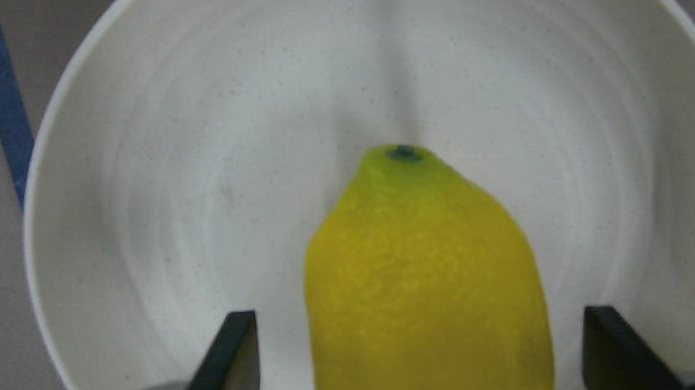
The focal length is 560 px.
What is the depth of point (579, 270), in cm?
17.9
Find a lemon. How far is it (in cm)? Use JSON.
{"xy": [427, 301], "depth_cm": 11.7}
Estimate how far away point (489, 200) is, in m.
0.134
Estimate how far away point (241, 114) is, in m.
0.166
